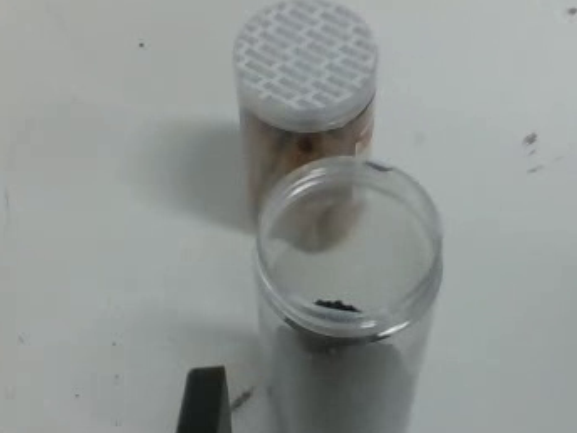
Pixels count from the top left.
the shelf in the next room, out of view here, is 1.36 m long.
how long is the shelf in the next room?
the shelf in the next room is 1.36 m long.

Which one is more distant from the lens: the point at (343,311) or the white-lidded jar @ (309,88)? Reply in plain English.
The white-lidded jar @ (309,88) is farther.

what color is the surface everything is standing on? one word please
white

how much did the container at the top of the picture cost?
can't tell from the photo

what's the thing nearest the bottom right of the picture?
it's a clear, open-topped cylindrical container with something dark inside.

